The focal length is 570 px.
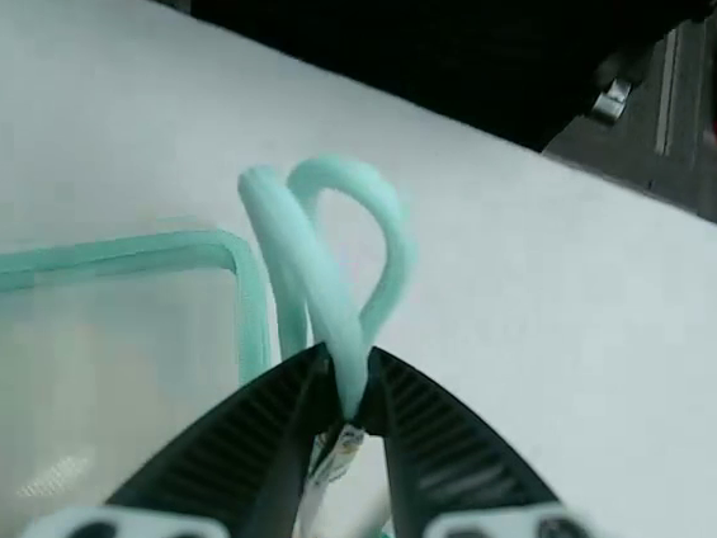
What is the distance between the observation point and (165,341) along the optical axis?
0.955 feet

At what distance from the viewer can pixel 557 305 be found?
13.34 inches

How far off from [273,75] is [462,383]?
0.210 m

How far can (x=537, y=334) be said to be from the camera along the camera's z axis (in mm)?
332

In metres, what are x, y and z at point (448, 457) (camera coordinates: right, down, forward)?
(0.015, 0.031, 0.095)

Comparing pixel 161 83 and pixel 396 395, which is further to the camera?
pixel 161 83

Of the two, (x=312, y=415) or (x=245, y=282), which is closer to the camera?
(x=312, y=415)

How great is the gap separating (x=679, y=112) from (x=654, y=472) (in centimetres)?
129.8

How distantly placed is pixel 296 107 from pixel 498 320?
0.172 meters

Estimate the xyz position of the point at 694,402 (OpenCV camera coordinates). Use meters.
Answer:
(0.201, 0.080, 0.340)

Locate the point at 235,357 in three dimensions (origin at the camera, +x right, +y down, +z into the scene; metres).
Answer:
(-0.063, 0.045, 0.296)

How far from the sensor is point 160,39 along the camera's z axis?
13.08 inches

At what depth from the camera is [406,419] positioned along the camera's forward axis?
0.107 metres

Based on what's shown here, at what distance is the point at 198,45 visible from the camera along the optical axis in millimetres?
336

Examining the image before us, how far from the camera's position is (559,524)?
0.078 metres

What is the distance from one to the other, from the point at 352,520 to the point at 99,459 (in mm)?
124

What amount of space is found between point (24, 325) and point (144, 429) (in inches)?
3.01

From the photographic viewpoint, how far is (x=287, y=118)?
33.5 cm

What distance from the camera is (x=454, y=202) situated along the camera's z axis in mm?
343

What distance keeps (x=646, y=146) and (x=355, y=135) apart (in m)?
1.195

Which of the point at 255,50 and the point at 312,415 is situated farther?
the point at 255,50
